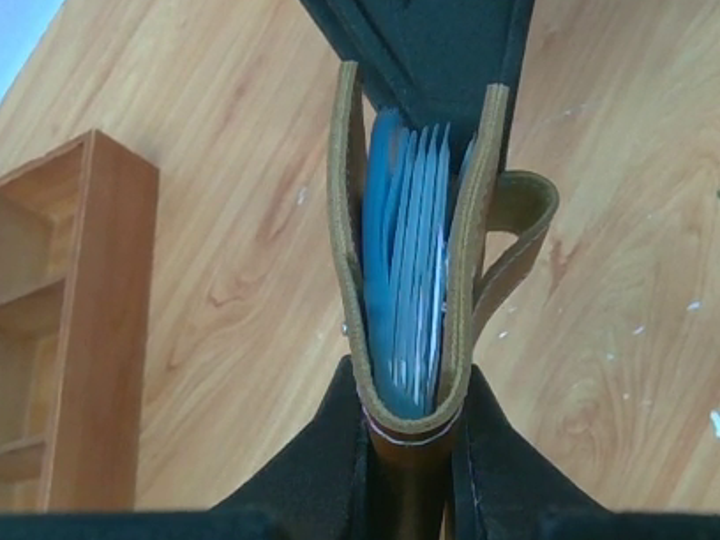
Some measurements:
Pixel 172,473 and pixel 260,106 differ in depth, and the closer of them is pixel 172,473.
Of pixel 150,341 and pixel 422,442, the one farther from the camera is pixel 150,341.
The segment joining pixel 422,442 and pixel 150,341 has a length of 35 centimetres.
Pixel 297,187 appears at a camera distance of 40 centimetres.
The camera sees pixel 685,318 at a depth of 26 centimetres.
The segment joining pixel 297,187 and pixel 172,473 has a length of 15 centimetres.
The z-distance from the camera to pixel 113,438 is 38 centimetres.
